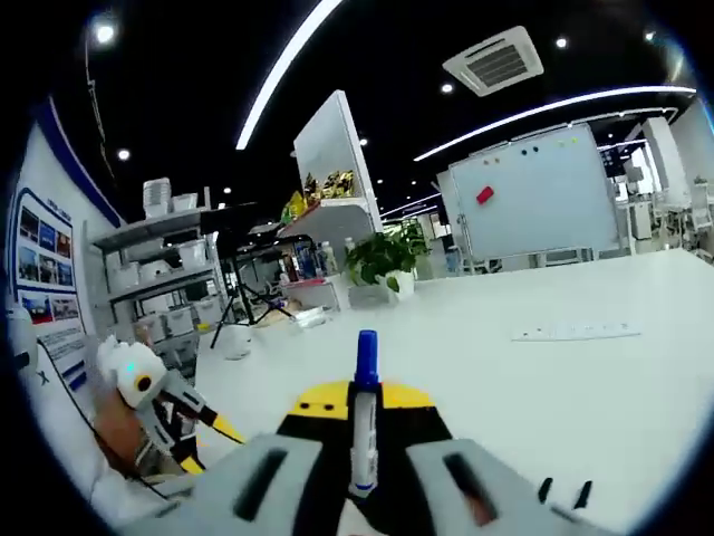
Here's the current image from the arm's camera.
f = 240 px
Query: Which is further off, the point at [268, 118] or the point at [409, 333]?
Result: point at [268, 118]
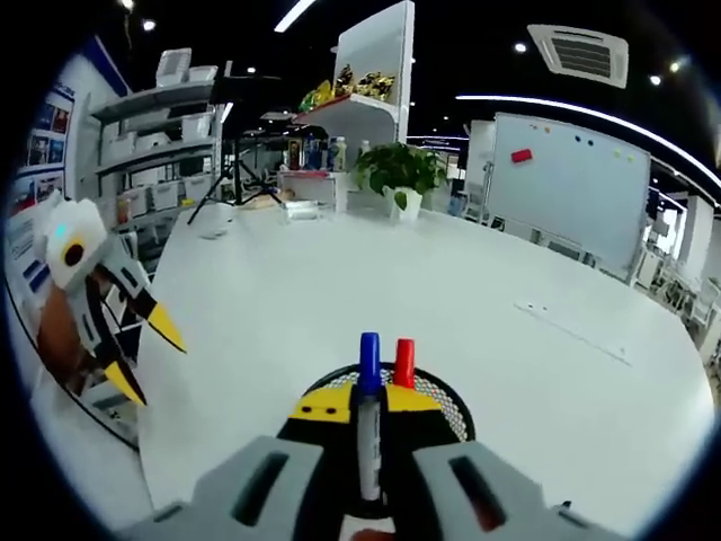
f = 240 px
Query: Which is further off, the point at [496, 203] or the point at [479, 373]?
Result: point at [496, 203]
